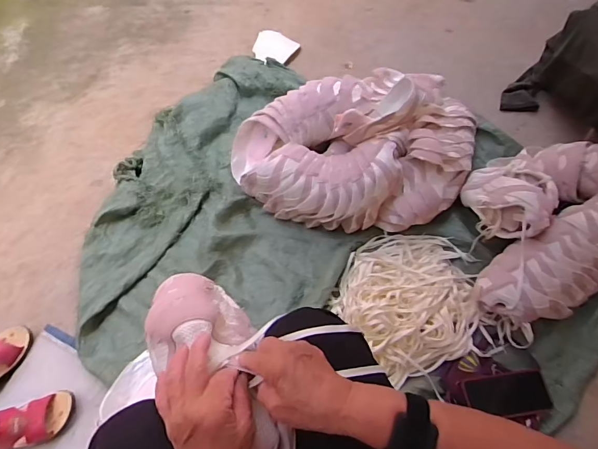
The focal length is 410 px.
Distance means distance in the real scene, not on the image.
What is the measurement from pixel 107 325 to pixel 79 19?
3.938ft

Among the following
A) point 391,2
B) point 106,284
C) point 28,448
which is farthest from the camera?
point 391,2

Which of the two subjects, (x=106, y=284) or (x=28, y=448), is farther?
(x=106, y=284)

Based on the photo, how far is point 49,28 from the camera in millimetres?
1555

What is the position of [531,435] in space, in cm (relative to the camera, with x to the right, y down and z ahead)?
(18.7, 17.0, 32.0)

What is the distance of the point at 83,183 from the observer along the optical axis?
47.05 inches

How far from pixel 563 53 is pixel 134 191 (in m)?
1.245

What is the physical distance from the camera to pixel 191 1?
1583 millimetres

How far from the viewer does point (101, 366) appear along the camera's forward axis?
94.0cm

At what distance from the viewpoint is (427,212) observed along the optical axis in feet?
3.170

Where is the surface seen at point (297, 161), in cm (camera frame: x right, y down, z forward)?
(-0.2, -14.8, 98.1)

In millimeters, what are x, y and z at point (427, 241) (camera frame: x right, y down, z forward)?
(323, 44, 1012)

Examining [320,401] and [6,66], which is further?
[6,66]

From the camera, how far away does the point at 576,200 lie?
40.46 inches

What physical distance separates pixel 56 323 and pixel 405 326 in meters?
0.812

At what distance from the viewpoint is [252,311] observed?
968 mm

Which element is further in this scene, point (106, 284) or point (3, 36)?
point (3, 36)

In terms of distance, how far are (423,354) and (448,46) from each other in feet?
3.187

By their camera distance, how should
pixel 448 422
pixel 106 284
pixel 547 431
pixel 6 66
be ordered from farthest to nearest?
pixel 6 66
pixel 106 284
pixel 547 431
pixel 448 422

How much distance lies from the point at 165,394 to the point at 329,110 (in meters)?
0.766

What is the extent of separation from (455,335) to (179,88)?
1111 mm

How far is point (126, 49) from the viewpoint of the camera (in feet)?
4.882

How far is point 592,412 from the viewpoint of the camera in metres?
0.793
